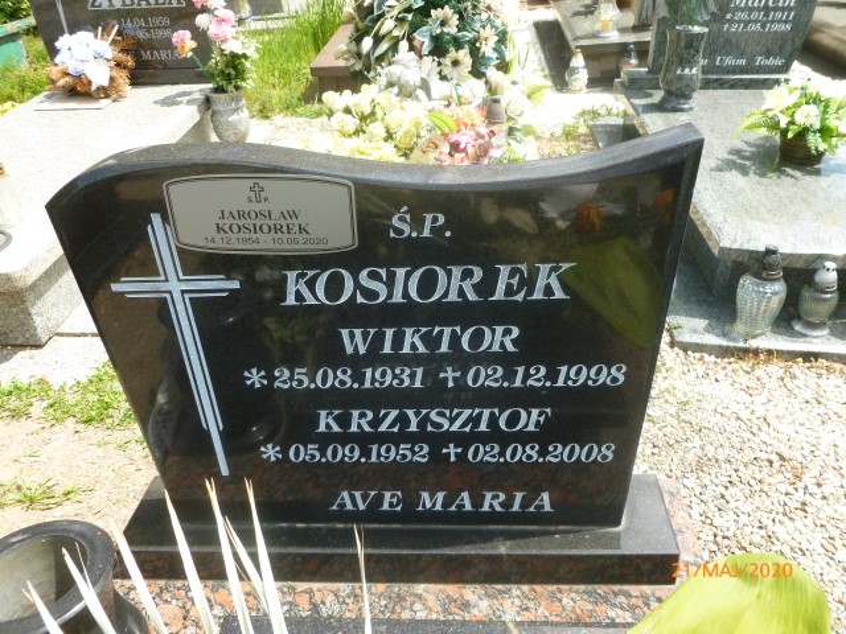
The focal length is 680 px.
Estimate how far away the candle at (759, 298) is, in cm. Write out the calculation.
Opposite edges: (765, 247), (756, 338)
Physical span ≈ 24.0 cm
Span in pixels = sqrt((765 - 756)^2 + (338 - 247)^2) = 91 px
Depth = focal length * physical span / span in pixels = 680 * 24.0 / 91 = 179.3 cm
